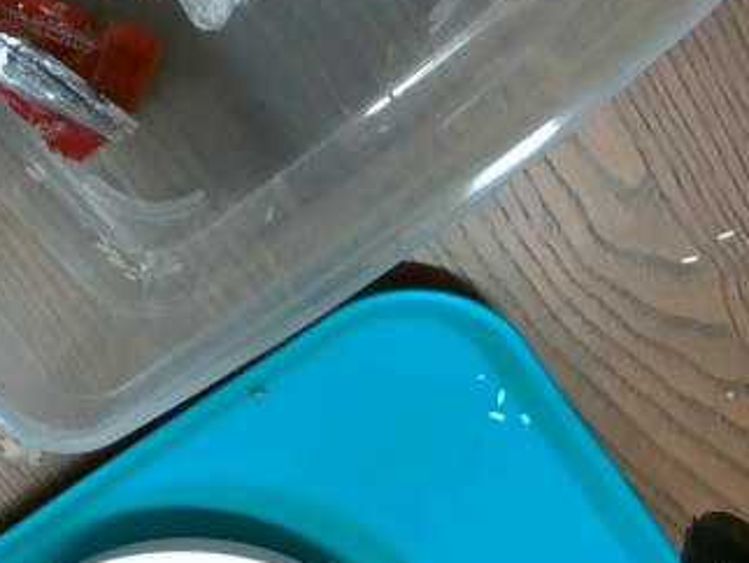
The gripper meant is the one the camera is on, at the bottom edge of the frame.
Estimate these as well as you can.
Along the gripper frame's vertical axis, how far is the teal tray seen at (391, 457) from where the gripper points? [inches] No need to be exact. down: 5
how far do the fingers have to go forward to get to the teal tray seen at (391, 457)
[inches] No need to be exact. 6
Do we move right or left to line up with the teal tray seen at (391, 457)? right
